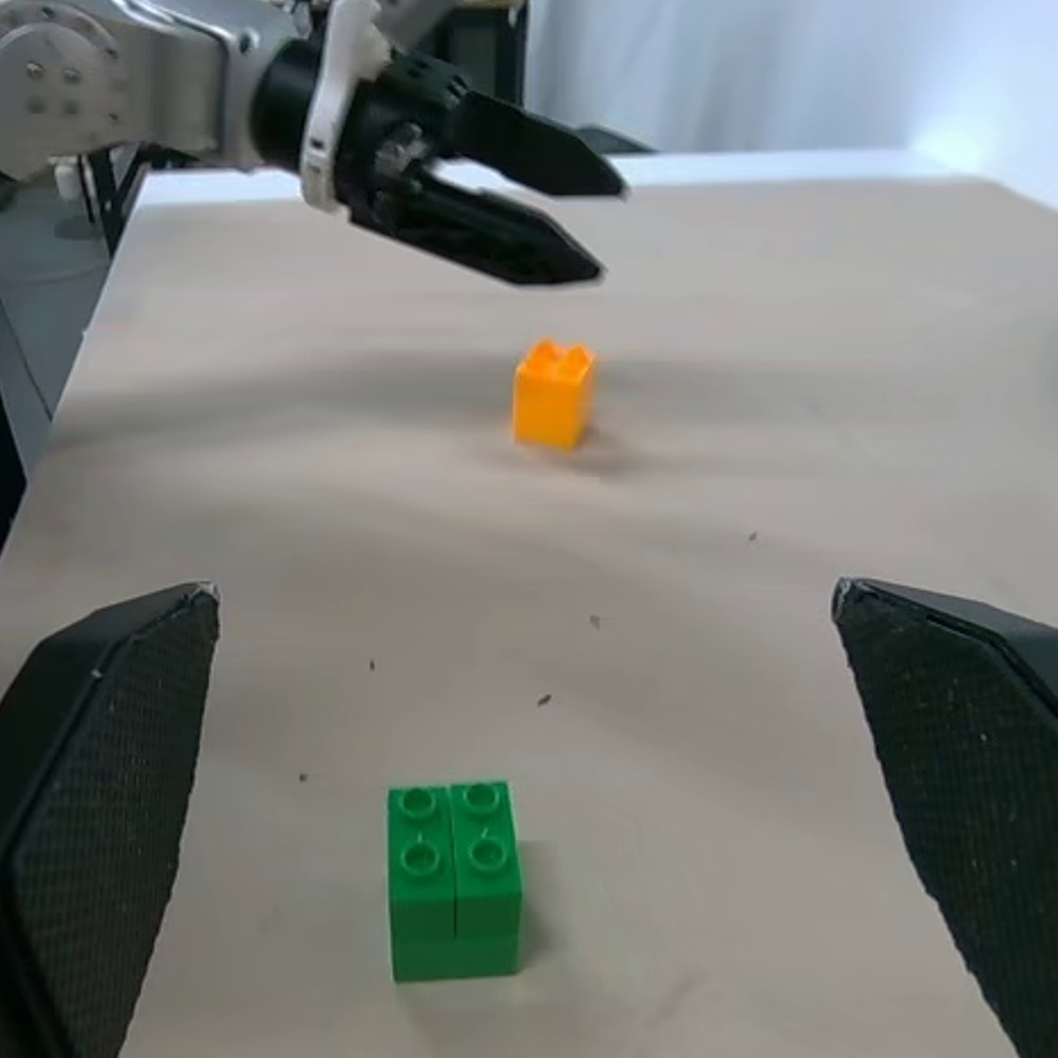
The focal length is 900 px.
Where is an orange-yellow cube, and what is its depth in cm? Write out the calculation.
Position in the image: (557, 375)
Endpoints: (545, 446), (559, 345)
Size in the image = sqrt((559 - 545)^2 + (446 - 345)^2) = 102 px
Real size ≈ 4.9 cm
Distance from the camera = focal length * real size / size in the image = 900 * 4.9 / 102 = 43.2 cm
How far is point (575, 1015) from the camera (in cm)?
20.8
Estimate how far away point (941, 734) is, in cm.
8.1
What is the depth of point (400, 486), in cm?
38.3
